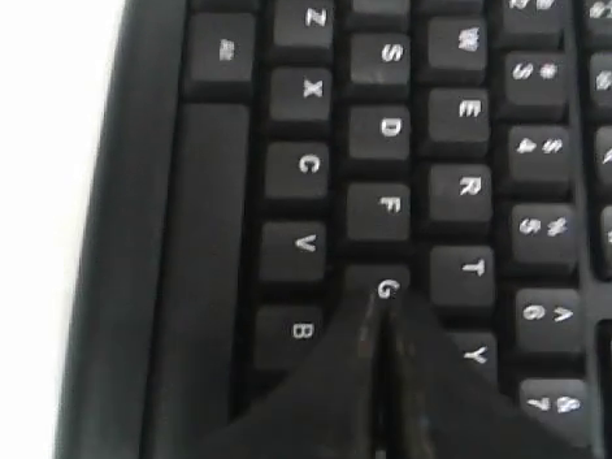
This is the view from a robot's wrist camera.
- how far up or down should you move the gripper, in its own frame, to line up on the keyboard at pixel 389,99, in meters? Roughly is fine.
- Up by 0.04 m.
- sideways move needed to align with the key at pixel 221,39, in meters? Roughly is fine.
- Left by 0.04 m.
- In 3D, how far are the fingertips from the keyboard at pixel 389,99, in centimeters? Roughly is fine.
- 7 cm.
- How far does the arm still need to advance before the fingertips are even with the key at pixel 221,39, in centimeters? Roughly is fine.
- 6 cm.
